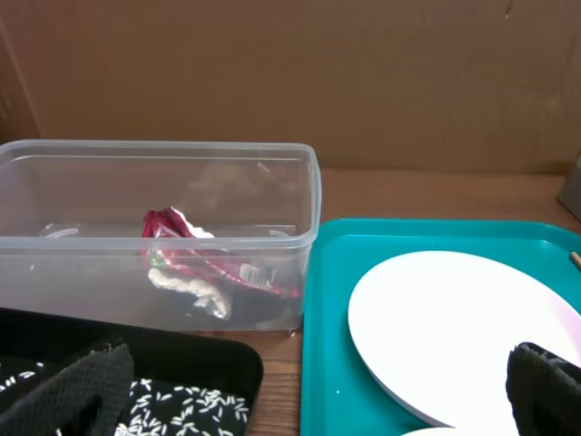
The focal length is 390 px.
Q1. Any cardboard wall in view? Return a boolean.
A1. true

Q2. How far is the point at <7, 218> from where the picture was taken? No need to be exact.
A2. 42 centimetres.

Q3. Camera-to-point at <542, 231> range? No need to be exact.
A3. 42 centimetres.

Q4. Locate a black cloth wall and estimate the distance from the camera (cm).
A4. This image doesn't seem to have a black cloth wall in it.

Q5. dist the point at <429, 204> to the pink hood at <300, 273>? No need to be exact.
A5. This image doesn't seem to have a pink hood in it.

